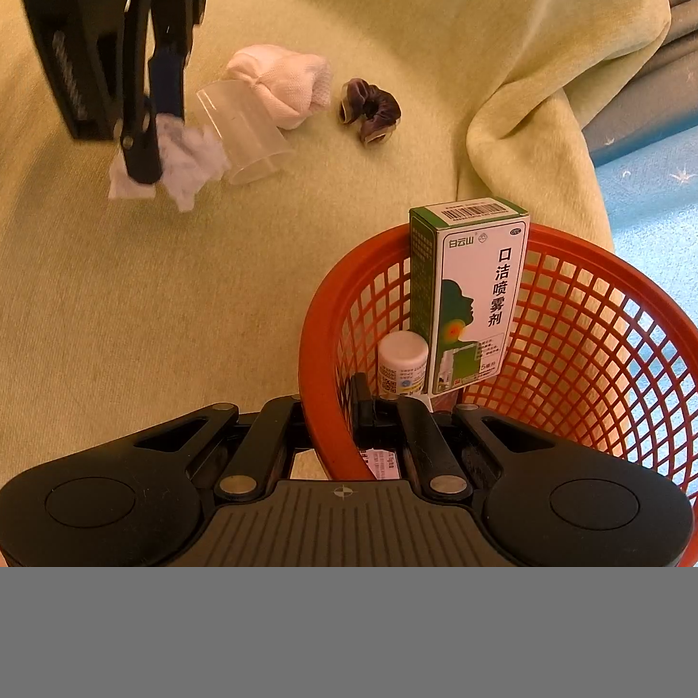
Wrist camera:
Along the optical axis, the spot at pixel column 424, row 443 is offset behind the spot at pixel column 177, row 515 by 0.03 m.
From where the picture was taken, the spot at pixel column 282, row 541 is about 0.04 m away.
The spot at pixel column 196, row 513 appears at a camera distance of 0.04 m.
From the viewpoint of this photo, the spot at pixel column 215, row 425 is 0.07 m away.
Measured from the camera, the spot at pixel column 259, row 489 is 0.05 m away.
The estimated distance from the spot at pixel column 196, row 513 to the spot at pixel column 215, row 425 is 0.03 m.
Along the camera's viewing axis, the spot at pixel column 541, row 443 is 0.06 m out.
